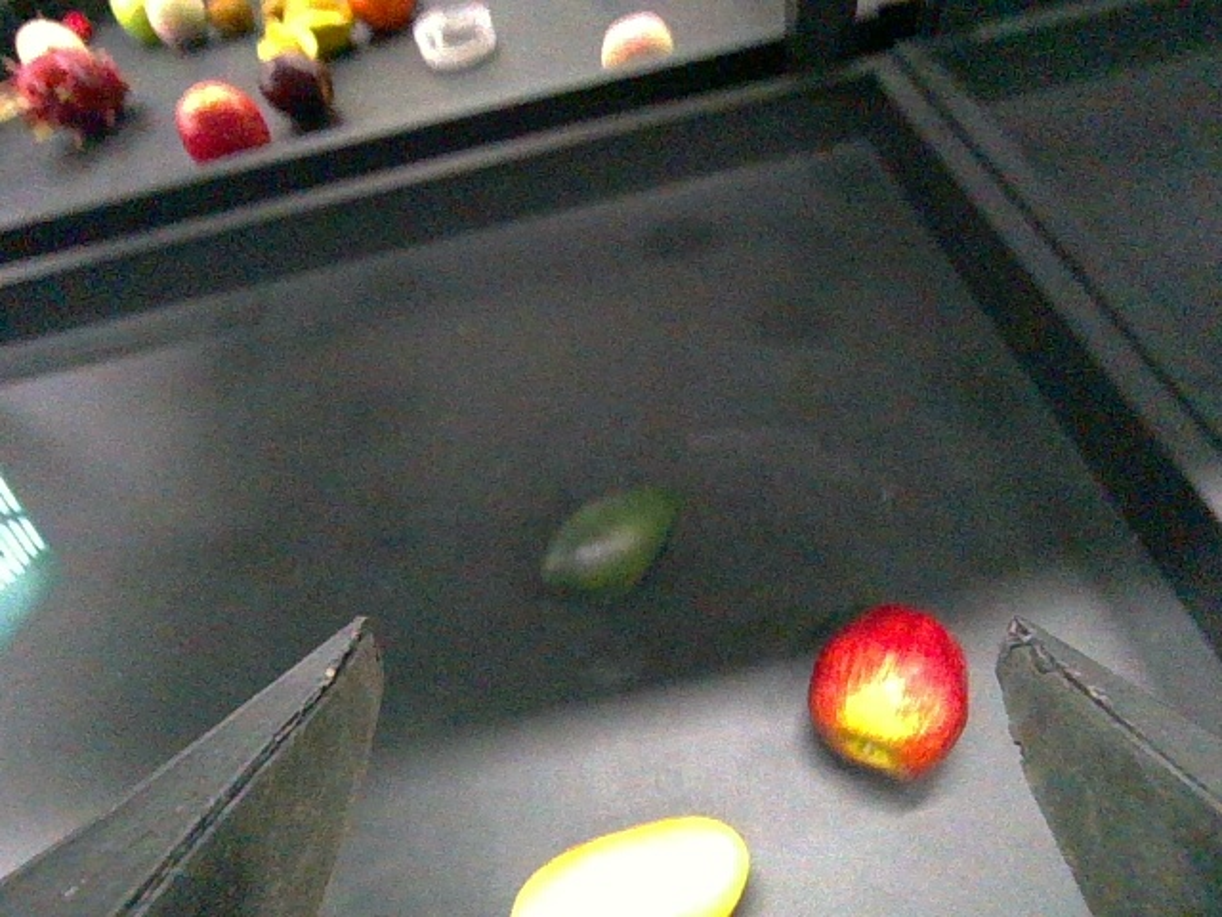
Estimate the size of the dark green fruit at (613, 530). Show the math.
True span ≈ 7.5 cm
Edges: (583, 592), (634, 489)
Span in the image = √((634 − 583)² + (592 − 489)²) = 115 px
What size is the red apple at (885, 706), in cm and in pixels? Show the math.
True span ≈ 8.6 cm
Edges: (864, 764), (921, 612)
Span in the image = √((921 − 864)² + (764 − 612)²) = 162 px
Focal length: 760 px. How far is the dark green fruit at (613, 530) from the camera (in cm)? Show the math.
Distance = focal length × true span ÷ span in the image = 760 × 7.5 ÷ 115 = 49.6 cm
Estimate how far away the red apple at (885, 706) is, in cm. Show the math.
Distance = focal length × true span ÷ span in the image = 760 × 8.6 ÷ 162 = 40.3 cm
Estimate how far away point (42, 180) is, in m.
0.987
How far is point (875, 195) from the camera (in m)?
0.692
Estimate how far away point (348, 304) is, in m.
0.727
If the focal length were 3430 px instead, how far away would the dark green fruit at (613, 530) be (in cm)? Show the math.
Distance = focal length × true span ÷ span in the image = 3430 × 7.5 ÷ 115 = 223.7 cm
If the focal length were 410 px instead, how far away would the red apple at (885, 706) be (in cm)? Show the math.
Distance = focal length × true span ÷ span in the image = 410 × 8.6 ÷ 162 = 21.8 cm
